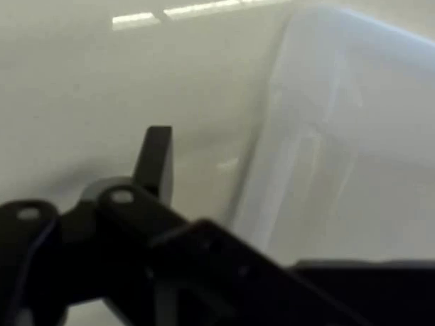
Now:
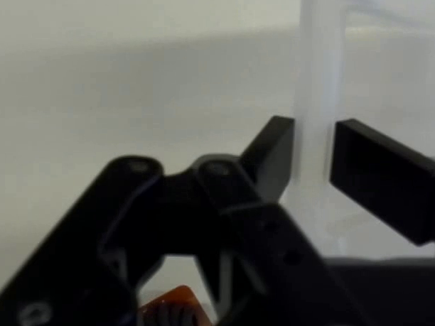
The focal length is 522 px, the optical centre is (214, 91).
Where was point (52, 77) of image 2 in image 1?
out of view
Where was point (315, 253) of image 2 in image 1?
on the gripper
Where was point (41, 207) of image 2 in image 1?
out of view
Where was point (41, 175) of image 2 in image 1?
out of view
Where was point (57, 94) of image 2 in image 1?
out of view
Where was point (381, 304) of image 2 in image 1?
on the gripper
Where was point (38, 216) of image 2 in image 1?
out of view
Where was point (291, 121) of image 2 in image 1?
on the gripper
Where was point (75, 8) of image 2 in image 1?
out of view
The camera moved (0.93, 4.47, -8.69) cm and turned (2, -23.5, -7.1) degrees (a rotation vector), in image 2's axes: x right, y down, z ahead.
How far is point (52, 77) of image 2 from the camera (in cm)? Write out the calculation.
In image 1: out of view, so can't triangulate
Depth ≈ 26.5 cm
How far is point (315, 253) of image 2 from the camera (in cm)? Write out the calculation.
In image 1: it moves with the camera, so can't triangulate
Depth ≈ 9.0 cm
